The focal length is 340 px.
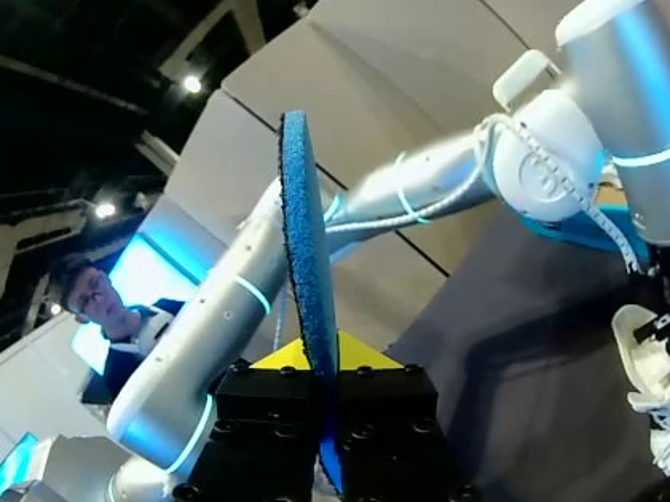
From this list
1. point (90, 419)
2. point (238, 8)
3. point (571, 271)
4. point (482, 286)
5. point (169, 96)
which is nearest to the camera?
point (571, 271)

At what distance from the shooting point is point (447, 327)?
848 mm

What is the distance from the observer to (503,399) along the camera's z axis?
54.5cm

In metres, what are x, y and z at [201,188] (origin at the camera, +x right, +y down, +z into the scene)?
(-0.762, -0.343, 1.792)

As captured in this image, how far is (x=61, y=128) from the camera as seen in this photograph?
3.42 metres

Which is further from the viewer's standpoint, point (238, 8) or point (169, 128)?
point (169, 128)

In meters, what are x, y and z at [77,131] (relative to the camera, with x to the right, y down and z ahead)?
(-3.901, -1.669, 3.727)

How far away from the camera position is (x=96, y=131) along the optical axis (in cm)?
408.3

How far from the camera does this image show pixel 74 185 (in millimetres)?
4573

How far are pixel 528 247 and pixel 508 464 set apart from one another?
52.3cm

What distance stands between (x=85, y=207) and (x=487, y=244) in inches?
268.38

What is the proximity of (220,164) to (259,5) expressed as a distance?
4411mm

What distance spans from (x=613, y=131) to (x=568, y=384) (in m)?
0.46

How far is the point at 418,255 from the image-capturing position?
1.77 m

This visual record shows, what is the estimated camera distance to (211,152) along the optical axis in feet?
5.42

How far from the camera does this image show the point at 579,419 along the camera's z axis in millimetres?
376

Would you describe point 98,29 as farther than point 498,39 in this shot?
Yes

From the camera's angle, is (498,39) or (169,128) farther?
(169,128)

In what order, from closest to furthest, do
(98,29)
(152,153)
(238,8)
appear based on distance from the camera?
(98,29), (238,8), (152,153)

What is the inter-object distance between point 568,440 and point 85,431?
3590mm

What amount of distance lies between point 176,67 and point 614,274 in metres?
5.90

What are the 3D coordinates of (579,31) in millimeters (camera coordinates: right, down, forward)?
(164, -137, 140)

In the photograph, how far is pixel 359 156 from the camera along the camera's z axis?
1.67 meters
